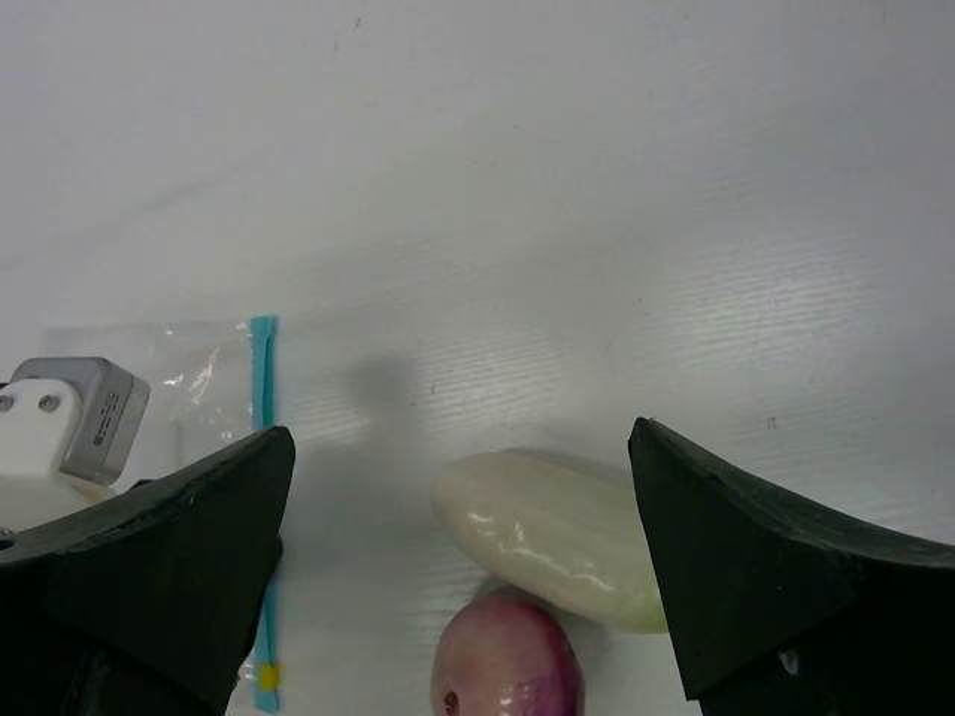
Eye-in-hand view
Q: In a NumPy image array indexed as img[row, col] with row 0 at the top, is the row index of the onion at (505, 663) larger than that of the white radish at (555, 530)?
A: Yes.
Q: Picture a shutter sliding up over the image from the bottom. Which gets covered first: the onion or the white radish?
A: The onion.
